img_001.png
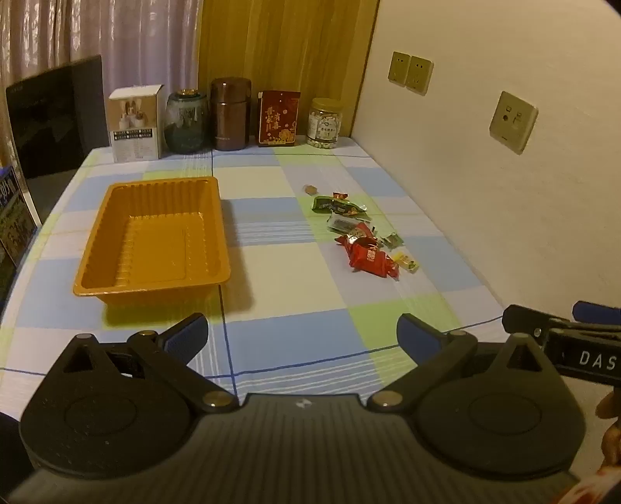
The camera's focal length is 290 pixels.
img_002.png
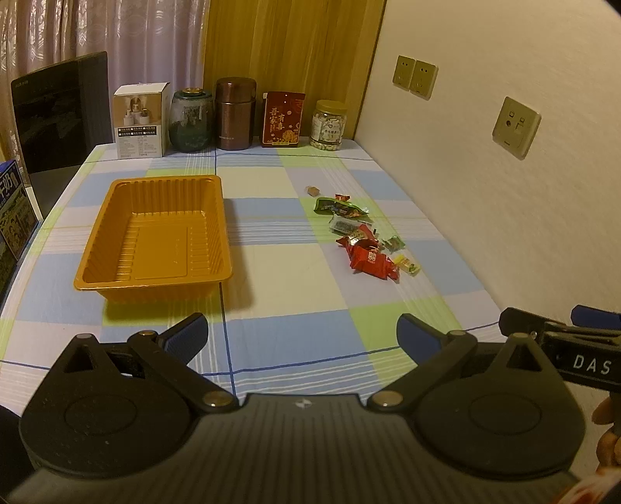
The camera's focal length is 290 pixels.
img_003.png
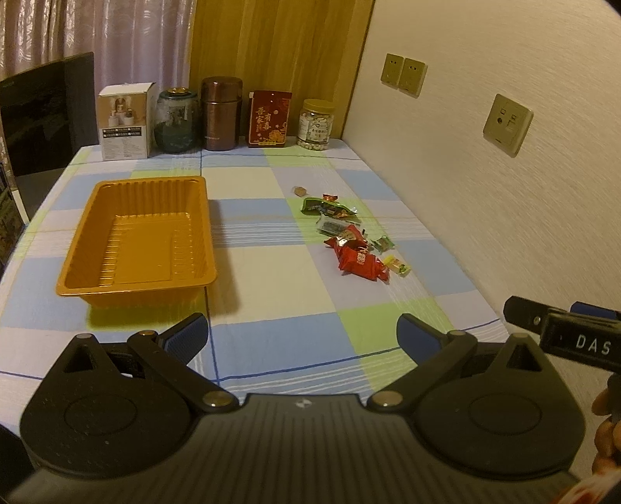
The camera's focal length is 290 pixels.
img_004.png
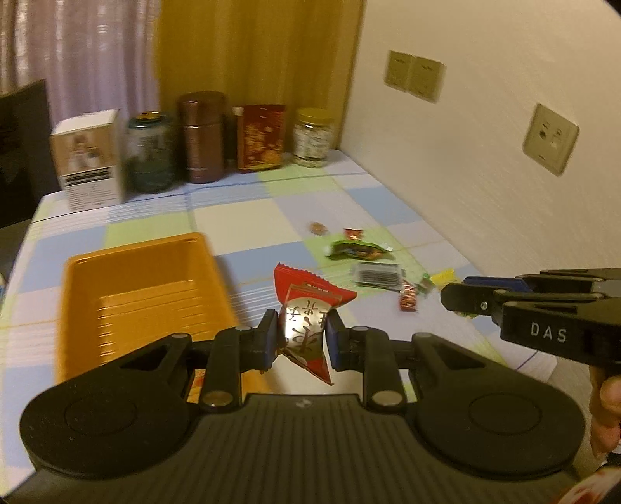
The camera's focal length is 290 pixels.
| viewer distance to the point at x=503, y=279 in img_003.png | 425 mm |
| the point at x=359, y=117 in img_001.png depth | 878 mm |
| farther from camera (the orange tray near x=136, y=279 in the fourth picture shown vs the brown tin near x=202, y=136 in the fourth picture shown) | the brown tin |
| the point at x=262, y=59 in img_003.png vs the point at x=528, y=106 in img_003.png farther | the point at x=262, y=59 in img_003.png |
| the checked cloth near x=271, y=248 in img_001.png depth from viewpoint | 485 mm |
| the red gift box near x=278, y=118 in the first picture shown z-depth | 742 mm |
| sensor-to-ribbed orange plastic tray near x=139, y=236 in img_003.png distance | 445 mm |
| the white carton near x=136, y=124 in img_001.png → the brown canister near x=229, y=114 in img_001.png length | 248 mm |
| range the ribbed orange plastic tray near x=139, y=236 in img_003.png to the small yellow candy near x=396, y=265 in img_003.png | 448 mm |
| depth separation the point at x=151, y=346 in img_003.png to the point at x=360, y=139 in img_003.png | 759 mm |
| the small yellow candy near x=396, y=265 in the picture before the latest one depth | 480 mm |
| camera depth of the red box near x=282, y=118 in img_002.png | 747 mm |
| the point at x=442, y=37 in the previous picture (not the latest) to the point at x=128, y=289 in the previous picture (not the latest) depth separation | 170 mm |
